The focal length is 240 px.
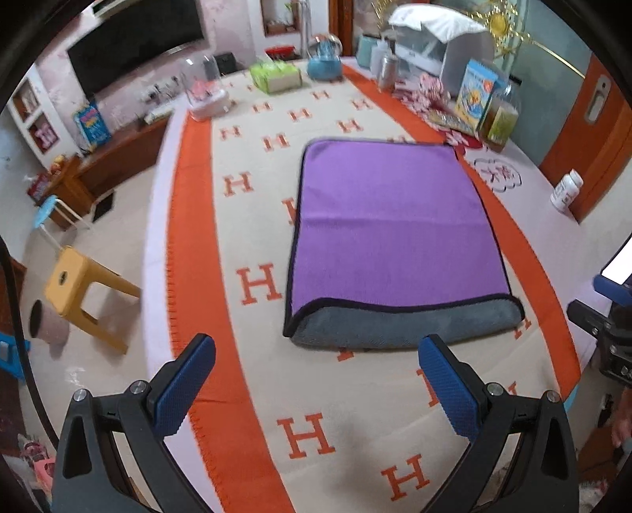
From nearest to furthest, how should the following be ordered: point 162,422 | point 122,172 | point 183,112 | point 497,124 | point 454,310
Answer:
1. point 162,422
2. point 454,310
3. point 497,124
4. point 183,112
5. point 122,172

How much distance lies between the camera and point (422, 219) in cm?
30.0

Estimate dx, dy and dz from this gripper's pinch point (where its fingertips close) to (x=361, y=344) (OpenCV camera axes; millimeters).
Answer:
(45, 40, 94)

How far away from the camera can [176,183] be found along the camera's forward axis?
1.176ft

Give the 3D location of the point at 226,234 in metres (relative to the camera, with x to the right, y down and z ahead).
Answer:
(-0.116, -0.043, 0.303)

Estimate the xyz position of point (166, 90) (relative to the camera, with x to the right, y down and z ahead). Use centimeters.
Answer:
(-121.3, -144.1, 130.6)

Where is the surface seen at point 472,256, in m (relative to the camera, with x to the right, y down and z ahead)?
(0.209, -0.014, 0.273)

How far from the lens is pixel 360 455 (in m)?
0.182

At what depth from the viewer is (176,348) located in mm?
234

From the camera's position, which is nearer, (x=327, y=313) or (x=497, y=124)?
(x=327, y=313)

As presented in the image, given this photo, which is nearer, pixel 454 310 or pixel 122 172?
pixel 454 310

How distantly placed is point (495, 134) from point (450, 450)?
57.9 cm

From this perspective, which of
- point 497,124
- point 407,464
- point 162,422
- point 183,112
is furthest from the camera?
point 183,112

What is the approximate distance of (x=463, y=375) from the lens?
72 mm

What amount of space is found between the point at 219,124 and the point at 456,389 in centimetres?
58.2

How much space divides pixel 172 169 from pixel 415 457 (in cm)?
56.9

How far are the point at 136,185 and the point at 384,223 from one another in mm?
1987

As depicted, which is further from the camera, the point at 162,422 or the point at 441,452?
the point at 441,452

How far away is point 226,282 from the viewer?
0.890ft

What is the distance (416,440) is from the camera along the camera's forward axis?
185mm

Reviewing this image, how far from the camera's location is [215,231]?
0.305 m

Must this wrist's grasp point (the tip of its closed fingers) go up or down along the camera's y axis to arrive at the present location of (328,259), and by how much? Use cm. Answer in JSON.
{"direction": "up", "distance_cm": 4.4}

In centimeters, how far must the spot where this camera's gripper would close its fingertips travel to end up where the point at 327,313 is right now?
10.0

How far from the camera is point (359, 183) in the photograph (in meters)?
0.329

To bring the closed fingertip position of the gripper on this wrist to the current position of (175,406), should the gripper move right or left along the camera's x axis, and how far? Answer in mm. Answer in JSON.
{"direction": "left", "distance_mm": 51}

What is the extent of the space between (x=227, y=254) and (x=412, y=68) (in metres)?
0.777

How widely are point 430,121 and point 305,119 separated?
286 millimetres
